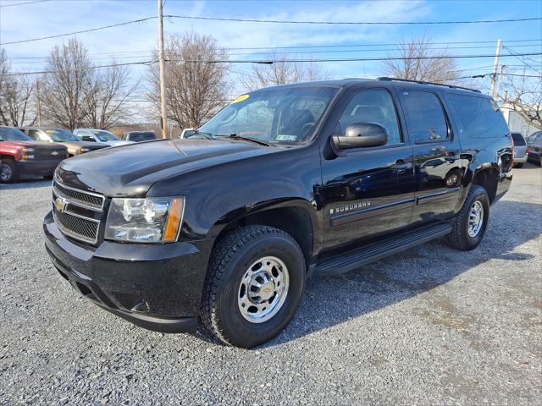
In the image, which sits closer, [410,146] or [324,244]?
[324,244]

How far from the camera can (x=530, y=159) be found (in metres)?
19.2

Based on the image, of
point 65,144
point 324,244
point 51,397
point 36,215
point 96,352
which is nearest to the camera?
point 51,397

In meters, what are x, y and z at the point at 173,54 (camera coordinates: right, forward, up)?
(-8.51, 34.06, 12.93)

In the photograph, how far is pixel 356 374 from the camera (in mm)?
2502

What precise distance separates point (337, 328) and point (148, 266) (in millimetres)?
1602

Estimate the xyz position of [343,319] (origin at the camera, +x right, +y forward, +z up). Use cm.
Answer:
(59, 321, -95)

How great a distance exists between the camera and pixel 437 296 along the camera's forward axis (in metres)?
3.69

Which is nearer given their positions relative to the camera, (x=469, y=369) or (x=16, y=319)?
(x=469, y=369)

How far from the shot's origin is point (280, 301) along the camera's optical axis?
289 cm

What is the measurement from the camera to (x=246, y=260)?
8.40ft

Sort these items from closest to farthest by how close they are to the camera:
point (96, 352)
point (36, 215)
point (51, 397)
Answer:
point (51, 397) < point (96, 352) < point (36, 215)

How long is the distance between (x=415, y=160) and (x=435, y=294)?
131 centimetres

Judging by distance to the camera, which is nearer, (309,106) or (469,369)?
(469,369)

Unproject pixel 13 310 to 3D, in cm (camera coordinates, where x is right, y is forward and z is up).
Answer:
(-211, 321, -89)

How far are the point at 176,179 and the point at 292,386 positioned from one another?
4.70 ft

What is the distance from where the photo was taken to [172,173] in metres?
2.39

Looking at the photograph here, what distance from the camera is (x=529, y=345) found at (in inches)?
114

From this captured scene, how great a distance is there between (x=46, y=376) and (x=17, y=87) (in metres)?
47.2

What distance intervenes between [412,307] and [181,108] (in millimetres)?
33848

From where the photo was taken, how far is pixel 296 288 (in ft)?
9.59

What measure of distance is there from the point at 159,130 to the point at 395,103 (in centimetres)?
4241

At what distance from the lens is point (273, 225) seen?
3.06 meters
